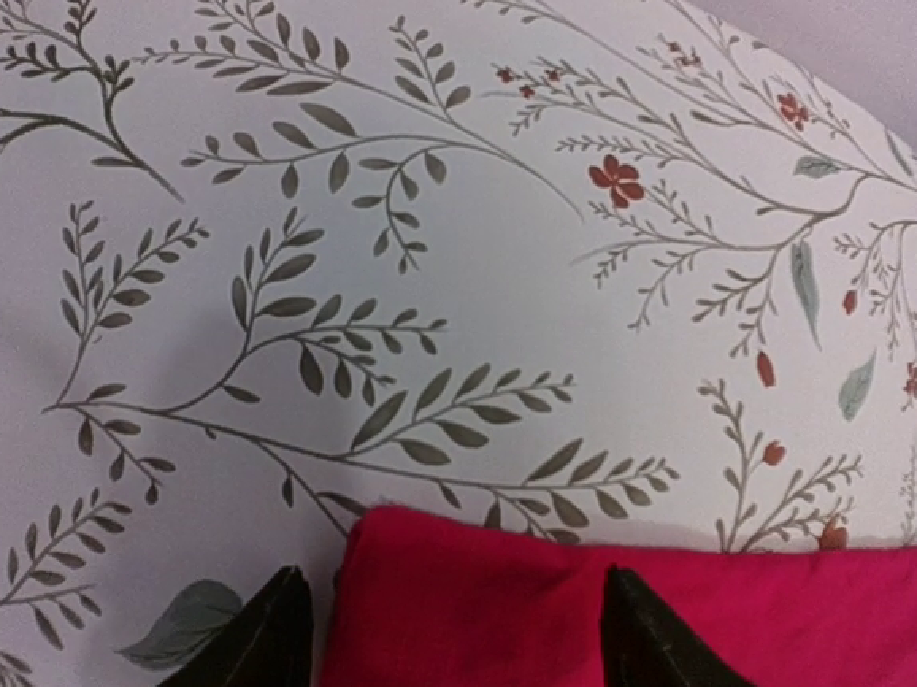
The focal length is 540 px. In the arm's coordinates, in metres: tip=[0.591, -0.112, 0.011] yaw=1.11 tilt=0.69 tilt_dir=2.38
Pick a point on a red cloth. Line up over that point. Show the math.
Red cloth: at (456, 616)
Going straight down, the gripper lands at: (446, 583)
Offset right in the image ≈ 0.002 m
Offset up in the image ≈ -0.007 m
Image right, in the arm's axes = (cos(yaw), sin(yaw)) = (cos(1.11), sin(1.11)) = (0.445, 0.896)
Image up, in the arm's axes = (-sin(yaw), cos(yaw)) = (-0.896, 0.445)
Move = offset right * image right + offset up * image up = 0.002 * (0.445, 0.896) + (-0.007) * (-0.896, 0.445) = (0.007, -0.001) m
Goal = tip + move = (0.591, -0.112) + (0.007, -0.001) = (0.598, -0.113) m
Distance to move = sqrt(0.007^2 + (-0.001)^2) = 0.007 m
Lined up already (within 0.02 m)? 0.007 < 0.02, so yes
